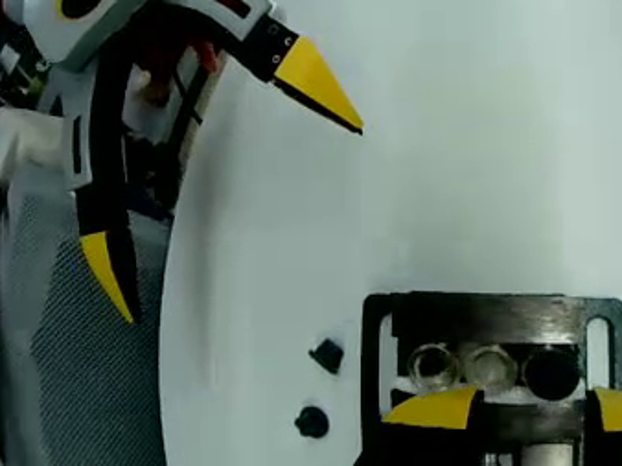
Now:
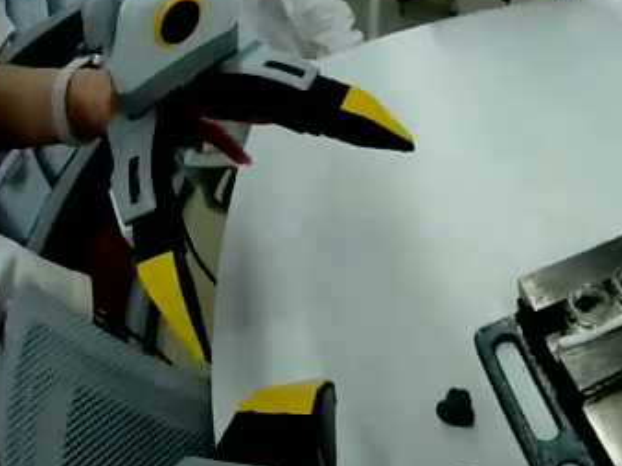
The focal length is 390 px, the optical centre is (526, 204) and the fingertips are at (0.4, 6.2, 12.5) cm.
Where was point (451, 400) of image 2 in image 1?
[323, 351]
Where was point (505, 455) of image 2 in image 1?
[349, 409]
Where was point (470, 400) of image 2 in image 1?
[341, 355]
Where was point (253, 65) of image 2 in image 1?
out of view
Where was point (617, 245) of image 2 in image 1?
[502, 314]
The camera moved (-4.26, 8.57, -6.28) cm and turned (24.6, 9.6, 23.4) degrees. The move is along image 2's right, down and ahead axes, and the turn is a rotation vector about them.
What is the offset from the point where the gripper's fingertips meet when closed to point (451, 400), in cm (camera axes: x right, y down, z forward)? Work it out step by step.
In image 1: (323, 351)
Lens distortion: too large to triangulate
Depth ≈ 16.6 cm
Right of the camera ≈ -3.5 cm
Down from the camera ≈ 9.3 cm
From the fingertips = (right, down, depth) - fingertips = (-3.5, 9.3, 16.6) - (0.4, 6.2, 12.5) = (-3.9, 3.1, 4.1) cm
Is that point where the fingertips would close? no
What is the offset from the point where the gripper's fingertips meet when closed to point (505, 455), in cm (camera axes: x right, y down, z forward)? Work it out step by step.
In image 1: (349, 409)
Lens distortion: too large to triangulate
Depth ≈ 15.6 cm
Right of the camera ≈ -1.0 cm
Down from the camera ≈ 11.8 cm
From the fingertips = (right, down, depth) - fingertips = (-1.0, 11.8, 15.6) - (0.4, 6.2, 12.5) = (-1.4, 5.6, 3.1) cm
Is that point where the fingertips would close? no
